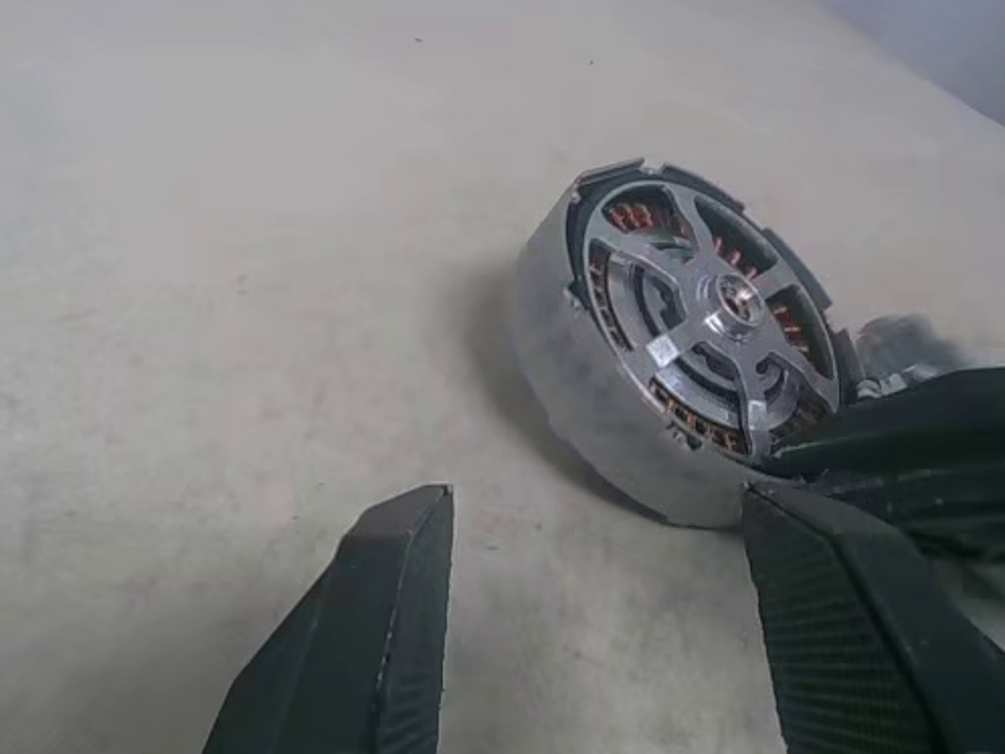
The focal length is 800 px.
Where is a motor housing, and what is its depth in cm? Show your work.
Location: (575, 379)
Edge pixels: (544, 221), (781, 442)
Span in pixels = √((781 - 544)² + (442 - 221)²) = 324 px
Real span ≈ 7.0 cm
Distance from the camera = focal length × real span / span in pixels = 800 × 7.0 / 324 = 17.3 cm
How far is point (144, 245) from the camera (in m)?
0.164
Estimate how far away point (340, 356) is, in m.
0.163
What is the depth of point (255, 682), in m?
0.066
